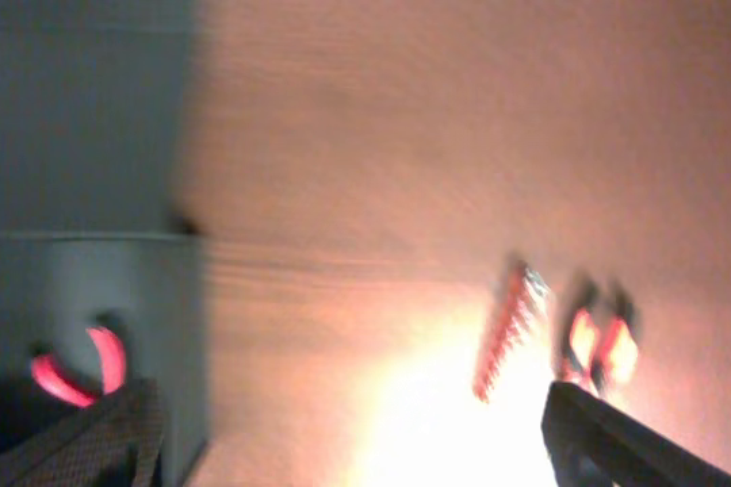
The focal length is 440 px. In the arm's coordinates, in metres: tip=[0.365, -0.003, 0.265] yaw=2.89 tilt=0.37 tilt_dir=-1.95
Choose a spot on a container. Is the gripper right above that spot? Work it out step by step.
Container: pixel (58, 204)
Going straight down, the gripper lands at: (337, 263)
Offset right in the picture ≈ -0.183 m
Offset up in the picture ≈ 0.047 m
Picture right, in the arm's axes = (cos(yaw), sin(yaw)) = (cos(2.89), sin(2.89)) = (-0.969, 0.249)
Picture up, in the arm's axes = (-sin(yaw), cos(yaw)) = (-0.249, -0.969)
Move = offset right * picture right + offset up * picture up = -0.183 * (-0.969, 0.249) + 0.047 * (-0.249, -0.969) = (0.166, -0.091) m
New position = tip + move = (0.365, -0.003) + (0.166, -0.091) = (0.531, -0.094) m
Distance to move = sqrt(0.166^2 + (-0.091)^2) = 0.189 m
Lined up (within 0.02 m)? 0.189 >= 0.02, so no
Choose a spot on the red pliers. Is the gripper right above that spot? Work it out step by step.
Red pliers: pixel (111, 360)
Going straight down, the gripper lands at: (337, 263)
Offset right in the picture ≈ -0.188 m
Offset up in the picture ≈ -0.080 m
Picture right, in the arm's axes = (cos(yaw), sin(yaw)) = (cos(2.89), sin(2.89)) = (-0.969, 0.249)
Picture up, in the arm's axes = (-sin(yaw), cos(yaw)) = (-0.249, -0.969)
Move = offset right * picture right + offset up * picture up = -0.188 * (-0.969, 0.249) + (-0.080) * (-0.249, -0.969) = (0.202, 0.031) m
New position = tip + move = (0.365, -0.003) + (0.202, 0.031) = (0.567, 0.028) m
Distance to move = sqrt(0.202^2 + 0.031^2) = 0.204 m
Lined up (within 0.02 m)? 0.204 >= 0.02, so no
